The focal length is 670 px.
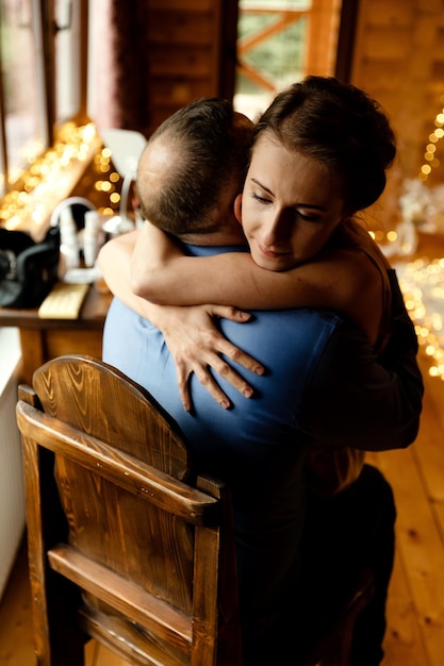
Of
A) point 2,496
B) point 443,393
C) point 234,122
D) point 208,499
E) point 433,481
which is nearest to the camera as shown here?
point 208,499

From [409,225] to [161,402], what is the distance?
381cm

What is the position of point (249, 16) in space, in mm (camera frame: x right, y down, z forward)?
(197, -2252, 4758)

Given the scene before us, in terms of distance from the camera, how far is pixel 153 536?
88 cm

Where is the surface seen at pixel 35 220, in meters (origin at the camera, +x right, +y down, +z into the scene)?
(-0.70, -0.42, 2.50)

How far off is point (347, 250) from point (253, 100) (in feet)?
14.8

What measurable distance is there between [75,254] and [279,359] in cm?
122

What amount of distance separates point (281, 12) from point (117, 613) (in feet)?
15.7

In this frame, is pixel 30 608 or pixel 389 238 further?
pixel 389 238

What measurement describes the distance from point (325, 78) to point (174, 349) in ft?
1.35

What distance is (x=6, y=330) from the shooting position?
1961mm

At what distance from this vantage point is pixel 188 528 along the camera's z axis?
0.82 meters

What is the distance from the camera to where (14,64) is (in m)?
2.79

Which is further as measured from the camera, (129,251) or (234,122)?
(129,251)

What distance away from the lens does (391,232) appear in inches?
182

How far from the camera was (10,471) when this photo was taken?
1648 millimetres

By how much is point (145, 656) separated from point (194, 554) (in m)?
0.29

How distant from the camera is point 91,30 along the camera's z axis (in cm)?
388

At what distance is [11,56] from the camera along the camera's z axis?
8.95 ft

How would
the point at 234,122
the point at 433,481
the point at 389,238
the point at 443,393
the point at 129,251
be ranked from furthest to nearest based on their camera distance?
the point at 389,238
the point at 443,393
the point at 433,481
the point at 129,251
the point at 234,122

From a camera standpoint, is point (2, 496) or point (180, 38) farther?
point (180, 38)

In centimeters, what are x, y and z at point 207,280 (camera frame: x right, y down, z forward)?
(-2, -7, 91)

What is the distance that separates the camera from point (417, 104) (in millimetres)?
4672
